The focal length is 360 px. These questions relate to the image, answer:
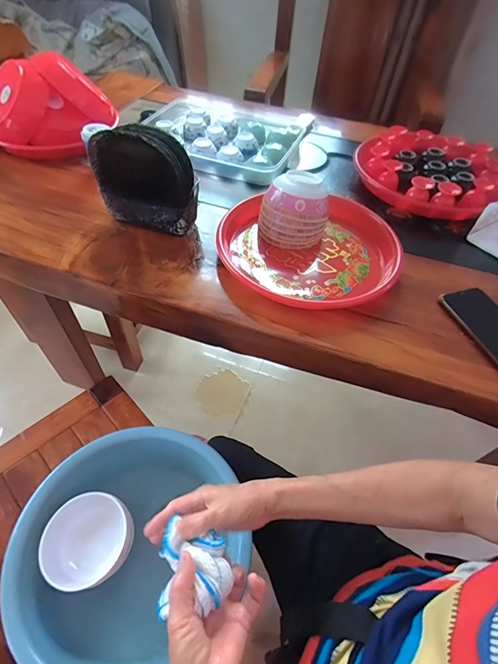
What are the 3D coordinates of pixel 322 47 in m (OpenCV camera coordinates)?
(0.358, -1.388, 1.759)

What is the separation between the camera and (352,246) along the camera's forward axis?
0.628m

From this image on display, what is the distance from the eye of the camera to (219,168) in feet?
2.492

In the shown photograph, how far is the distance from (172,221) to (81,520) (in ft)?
1.568

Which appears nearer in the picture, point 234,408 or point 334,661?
point 334,661

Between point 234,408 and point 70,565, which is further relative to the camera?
point 234,408

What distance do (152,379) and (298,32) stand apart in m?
1.697

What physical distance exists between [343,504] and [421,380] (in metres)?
0.188

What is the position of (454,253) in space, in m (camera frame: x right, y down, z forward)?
(0.377, -0.144, 0.660)

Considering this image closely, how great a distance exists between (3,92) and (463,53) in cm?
200.8

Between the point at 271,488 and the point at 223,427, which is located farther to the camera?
the point at 223,427

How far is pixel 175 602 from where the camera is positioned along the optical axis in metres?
0.330

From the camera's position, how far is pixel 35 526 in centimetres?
49.9

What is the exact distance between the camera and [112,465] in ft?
1.876

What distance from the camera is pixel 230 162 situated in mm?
752

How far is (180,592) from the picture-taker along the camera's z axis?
0.333m

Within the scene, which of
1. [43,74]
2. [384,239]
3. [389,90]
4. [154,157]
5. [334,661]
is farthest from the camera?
[389,90]

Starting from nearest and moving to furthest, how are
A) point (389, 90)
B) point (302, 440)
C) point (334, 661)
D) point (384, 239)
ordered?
point (334, 661), point (384, 239), point (302, 440), point (389, 90)

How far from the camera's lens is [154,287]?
21.34 inches

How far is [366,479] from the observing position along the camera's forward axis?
396 millimetres

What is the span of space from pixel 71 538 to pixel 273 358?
0.386 metres

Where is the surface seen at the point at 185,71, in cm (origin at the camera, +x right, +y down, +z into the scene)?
(-36.3, -149.0, 206.5)

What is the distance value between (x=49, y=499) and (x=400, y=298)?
0.601 m
